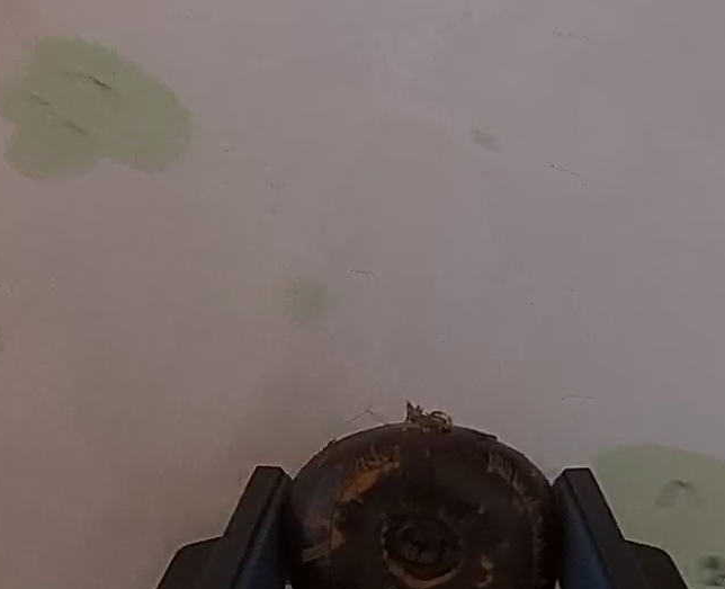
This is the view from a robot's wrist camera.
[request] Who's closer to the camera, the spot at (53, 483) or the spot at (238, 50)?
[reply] spot at (53, 483)
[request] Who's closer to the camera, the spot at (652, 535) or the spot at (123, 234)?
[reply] spot at (652, 535)
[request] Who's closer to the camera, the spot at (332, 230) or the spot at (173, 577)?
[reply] spot at (173, 577)
